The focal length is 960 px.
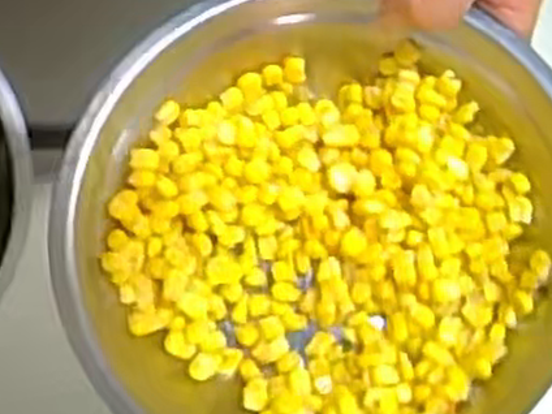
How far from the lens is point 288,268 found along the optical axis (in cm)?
36.8

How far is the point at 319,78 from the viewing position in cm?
39.4

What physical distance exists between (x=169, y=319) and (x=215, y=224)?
38 millimetres

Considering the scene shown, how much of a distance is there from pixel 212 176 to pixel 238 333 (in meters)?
0.060

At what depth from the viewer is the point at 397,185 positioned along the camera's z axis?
360 millimetres

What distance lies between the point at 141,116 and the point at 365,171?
0.282 feet

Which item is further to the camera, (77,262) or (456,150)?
(456,150)

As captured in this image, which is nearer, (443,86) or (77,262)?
(77,262)

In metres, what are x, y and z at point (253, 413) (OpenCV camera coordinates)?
(-0.008, 0.073, 0.349)

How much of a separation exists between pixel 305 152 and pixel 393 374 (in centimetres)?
9.1

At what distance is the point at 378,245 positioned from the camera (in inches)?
14.16

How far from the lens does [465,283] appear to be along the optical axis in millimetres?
355

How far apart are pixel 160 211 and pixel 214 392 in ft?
0.224

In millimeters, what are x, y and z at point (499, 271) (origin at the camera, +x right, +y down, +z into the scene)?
(84, 24, 355)

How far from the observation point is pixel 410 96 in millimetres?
365

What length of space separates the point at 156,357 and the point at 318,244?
7.1 centimetres

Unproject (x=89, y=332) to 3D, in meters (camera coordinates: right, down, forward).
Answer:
(-0.060, 0.040, 0.318)

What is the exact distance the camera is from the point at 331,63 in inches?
15.56

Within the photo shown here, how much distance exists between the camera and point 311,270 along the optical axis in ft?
1.206

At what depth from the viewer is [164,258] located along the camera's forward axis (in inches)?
13.76
